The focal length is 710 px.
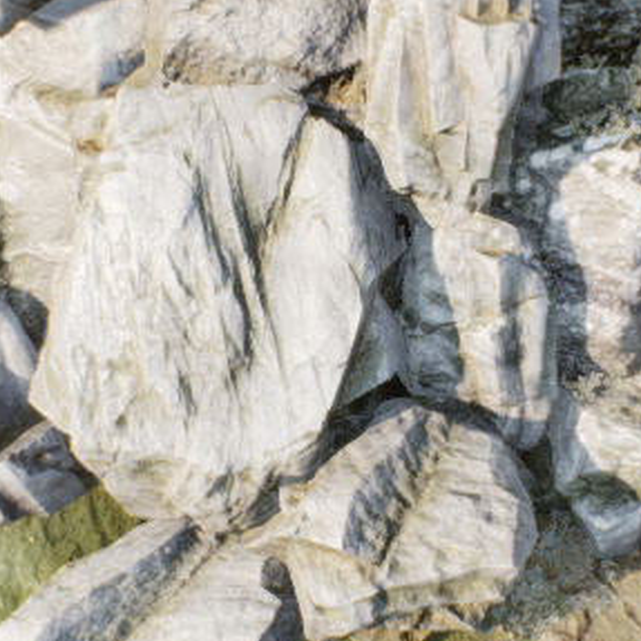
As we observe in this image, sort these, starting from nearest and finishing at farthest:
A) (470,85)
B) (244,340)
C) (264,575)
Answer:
1. (470,85)
2. (244,340)
3. (264,575)

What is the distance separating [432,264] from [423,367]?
163 centimetres

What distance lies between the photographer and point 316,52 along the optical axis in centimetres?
1059

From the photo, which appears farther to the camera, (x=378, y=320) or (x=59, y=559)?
(x=59, y=559)

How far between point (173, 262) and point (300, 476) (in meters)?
3.66

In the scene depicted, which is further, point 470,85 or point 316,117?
point 316,117

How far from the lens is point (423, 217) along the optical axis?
11045mm

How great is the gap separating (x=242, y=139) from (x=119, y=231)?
2280 mm

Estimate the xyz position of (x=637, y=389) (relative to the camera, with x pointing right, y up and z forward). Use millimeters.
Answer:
(5137, -1120, 11643)

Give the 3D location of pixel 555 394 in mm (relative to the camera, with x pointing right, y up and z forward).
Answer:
(3758, -1181, 11515)

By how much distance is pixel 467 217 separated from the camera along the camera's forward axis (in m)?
10.8

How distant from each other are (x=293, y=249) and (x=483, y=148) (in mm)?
3044

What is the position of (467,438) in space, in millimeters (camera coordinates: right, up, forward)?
(2171, -1747, 10590)

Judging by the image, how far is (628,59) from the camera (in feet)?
35.8

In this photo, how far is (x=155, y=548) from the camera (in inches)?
449

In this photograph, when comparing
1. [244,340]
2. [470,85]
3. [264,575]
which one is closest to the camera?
[470,85]

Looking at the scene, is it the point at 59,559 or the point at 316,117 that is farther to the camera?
the point at 59,559

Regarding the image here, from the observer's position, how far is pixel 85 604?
10.8 m

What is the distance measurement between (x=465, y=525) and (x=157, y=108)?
7525mm

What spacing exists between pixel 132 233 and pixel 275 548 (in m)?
5.23

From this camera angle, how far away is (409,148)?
1027 centimetres

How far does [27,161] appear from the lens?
11.4m

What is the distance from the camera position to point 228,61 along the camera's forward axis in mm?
10642
